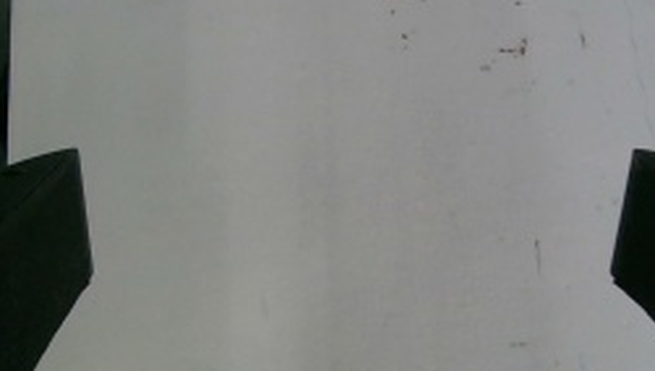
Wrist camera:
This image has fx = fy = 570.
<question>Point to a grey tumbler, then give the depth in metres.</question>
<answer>grey tumbler not found</answer>
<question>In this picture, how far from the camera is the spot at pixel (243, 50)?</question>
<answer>approx. 0.263 m</answer>
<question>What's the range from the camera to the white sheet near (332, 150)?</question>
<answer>approx. 0.262 m</answer>
